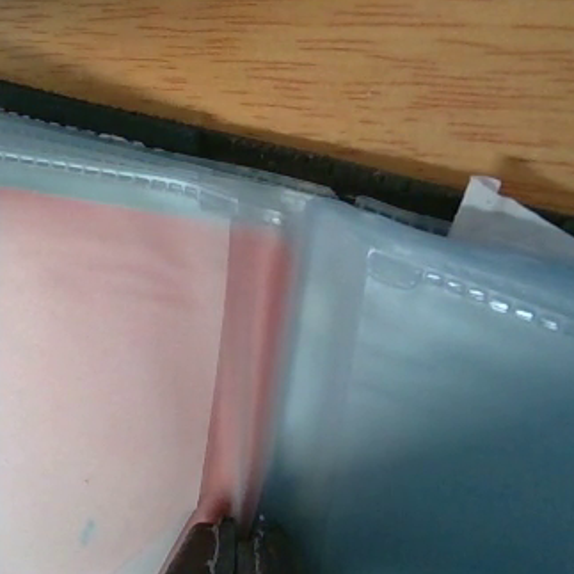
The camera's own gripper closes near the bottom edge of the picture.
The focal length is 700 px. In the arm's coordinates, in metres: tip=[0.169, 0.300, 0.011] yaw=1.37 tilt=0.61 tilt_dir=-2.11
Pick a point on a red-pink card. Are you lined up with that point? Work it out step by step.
Red-pink card: pixel (98, 406)
Spot straight below the gripper: (256, 544)
Error right in the image ≈ -0.016 m
Error up in the image ≈ 0.022 m
Image right, in the arm's axes = (cos(yaw), sin(yaw)) = (cos(1.37), sin(1.37)) = (0.199, 0.980)
Image up, in the arm's axes = (-sin(yaw), cos(yaw)) = (-0.980, 0.199)
Move = error right × image right + error up × image up = -0.016 × (0.199, 0.980) + 0.022 × (-0.980, 0.199) = (-0.025, -0.011) m
Target = tip + move = (0.169, 0.300) + (-0.025, -0.011) = (0.144, 0.289) m
Distance to move = √((-0.025)² + (-0.011)²) = 0.027 m
Lined up (within 0.02 m)? 0.027 ≥ 0.02, so no
